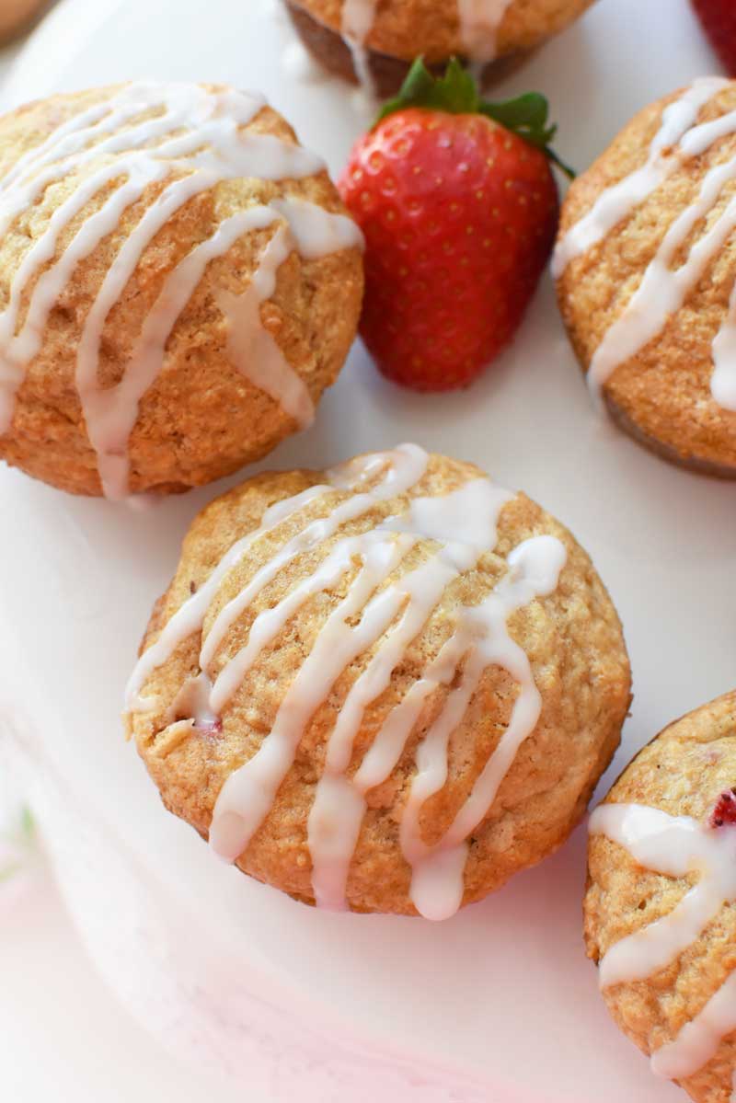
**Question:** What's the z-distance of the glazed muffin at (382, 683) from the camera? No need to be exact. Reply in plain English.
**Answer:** Relative to the camera, the glazed muffin at (382, 683) sits at a depth of 0.23 m.

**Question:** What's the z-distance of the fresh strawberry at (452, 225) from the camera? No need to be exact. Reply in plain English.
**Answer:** Relative to the camera, the fresh strawberry at (452, 225) sits at a depth of 0.25 m.

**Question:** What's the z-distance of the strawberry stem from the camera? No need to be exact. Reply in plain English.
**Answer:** Relative to the camera, the strawberry stem sits at a depth of 0.26 m.

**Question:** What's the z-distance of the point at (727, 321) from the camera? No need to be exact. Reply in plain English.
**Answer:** Relative to the camera, the point at (727, 321) sits at a depth of 0.24 m.

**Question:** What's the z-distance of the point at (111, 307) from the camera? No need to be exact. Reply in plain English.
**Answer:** Relative to the camera, the point at (111, 307) sits at a depth of 0.23 m.

